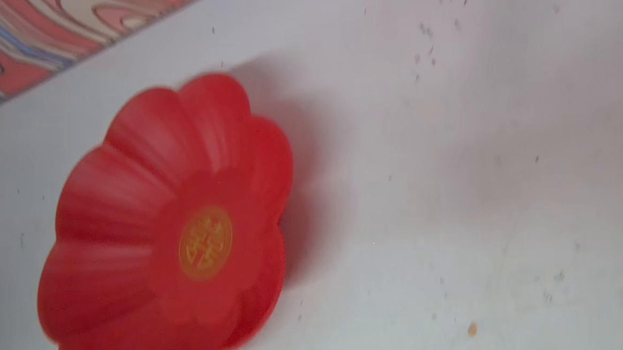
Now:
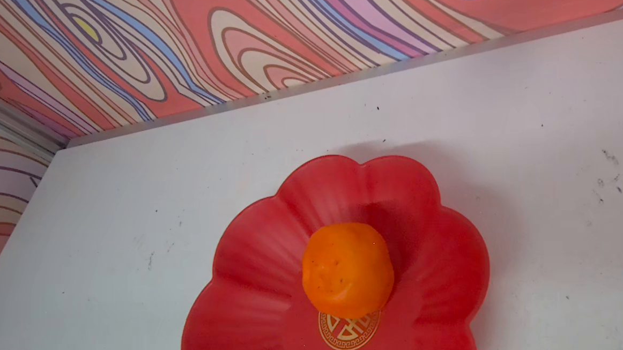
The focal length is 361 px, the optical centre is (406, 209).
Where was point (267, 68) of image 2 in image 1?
[97, 10]
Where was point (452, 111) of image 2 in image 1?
[283, 17]
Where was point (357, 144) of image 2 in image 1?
[197, 74]
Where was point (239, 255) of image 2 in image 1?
[82, 211]
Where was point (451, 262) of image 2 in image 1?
[273, 168]
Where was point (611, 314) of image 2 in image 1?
[427, 184]
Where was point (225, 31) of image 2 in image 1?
out of view
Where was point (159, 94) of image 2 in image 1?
out of view
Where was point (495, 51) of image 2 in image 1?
out of view
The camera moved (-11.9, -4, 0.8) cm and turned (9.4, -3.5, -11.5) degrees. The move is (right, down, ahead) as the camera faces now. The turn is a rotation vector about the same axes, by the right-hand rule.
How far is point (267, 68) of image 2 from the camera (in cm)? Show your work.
Same point in image 1: (97, 10)
Lens distortion: small, but non-square pixels can throw off triangulation
Depth ≈ 50.6 cm
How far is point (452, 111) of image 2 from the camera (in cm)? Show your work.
Same point in image 1: (283, 17)
Lens distortion: small, but non-square pixels can throw off triangulation
Depth ≈ 39.1 cm
